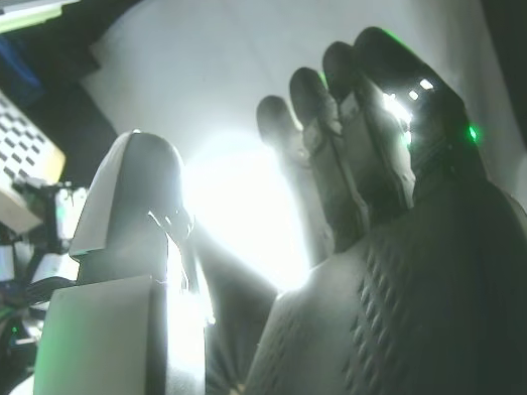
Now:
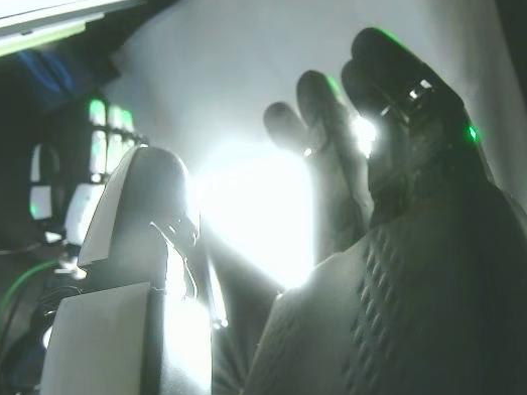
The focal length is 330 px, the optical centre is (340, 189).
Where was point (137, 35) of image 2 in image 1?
[117, 25]
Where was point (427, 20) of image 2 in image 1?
[411, 6]
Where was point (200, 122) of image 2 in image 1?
[183, 114]
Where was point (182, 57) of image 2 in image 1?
[164, 47]
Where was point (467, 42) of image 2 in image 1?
[450, 30]
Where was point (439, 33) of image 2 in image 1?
[423, 20]
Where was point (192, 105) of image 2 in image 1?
[175, 96]
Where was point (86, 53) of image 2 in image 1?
[64, 44]
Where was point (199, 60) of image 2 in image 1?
[181, 50]
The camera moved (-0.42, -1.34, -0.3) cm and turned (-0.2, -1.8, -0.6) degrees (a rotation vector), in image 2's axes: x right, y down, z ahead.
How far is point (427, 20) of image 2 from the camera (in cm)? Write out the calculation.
Same point in image 1: (411, 6)
Lens distortion: small
Without the rotation = (411, 6) rotated by (0.2, 1.8, 0.6) degrees = (424, 4)
Parallax in y = 4 - 20 = -16 px
Pixels from centre = 4 - 189 = -185 px
Depth = (focal length · move down - pixels from centre · move ahead) / parallax = (330 · (-1.34) - (-185) · (-0.3)) / (-16) = (-442.2 - 55.5) / (-16) = -497.7 / (-16) = 31.1 cm
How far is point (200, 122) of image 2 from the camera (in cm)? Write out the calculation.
Same point in image 1: (183, 114)
Lens distortion: small
Without the rotation = (183, 114) rotated by (0.2, 1.8, 0.6) degrees = (196, 112)
Parallax in y = 112 - 122 = -10 px
Pixels from centre = 112 - 189 = -77 px
Depth = (focal length · move down - pixels from centre · move ahead) / parallax = (330 · (-1.34) - (-77) · (-0.3)) / (-10) = (-442.2 - 23.1) / (-10) = -465.3 / (-10) = 46.5 cm
